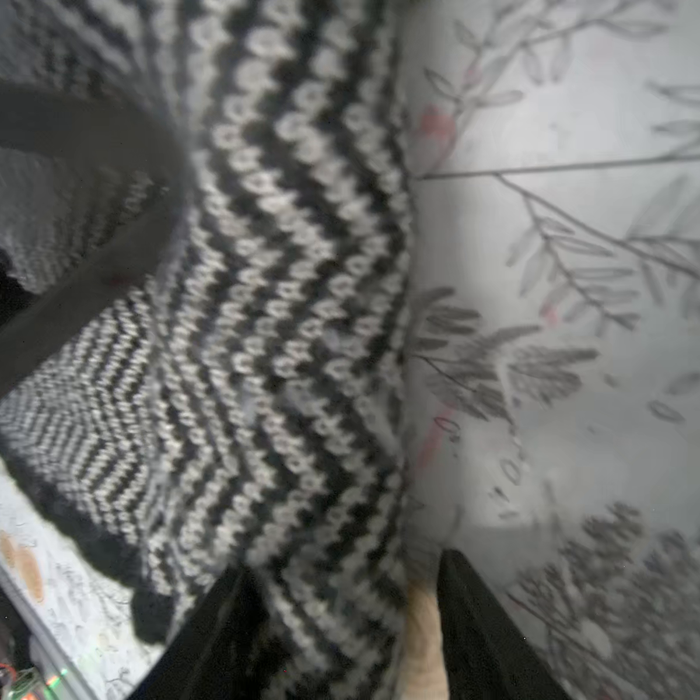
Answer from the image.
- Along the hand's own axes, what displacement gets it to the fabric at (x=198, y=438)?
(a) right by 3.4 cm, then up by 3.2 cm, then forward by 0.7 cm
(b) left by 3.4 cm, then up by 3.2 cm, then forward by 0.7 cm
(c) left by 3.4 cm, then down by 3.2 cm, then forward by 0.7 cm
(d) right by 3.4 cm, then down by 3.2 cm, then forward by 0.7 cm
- b
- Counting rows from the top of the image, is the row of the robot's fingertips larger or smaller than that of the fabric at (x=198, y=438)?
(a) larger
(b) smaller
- a
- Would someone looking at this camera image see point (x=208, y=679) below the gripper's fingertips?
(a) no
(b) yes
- b
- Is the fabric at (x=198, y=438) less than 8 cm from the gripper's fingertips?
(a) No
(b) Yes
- b
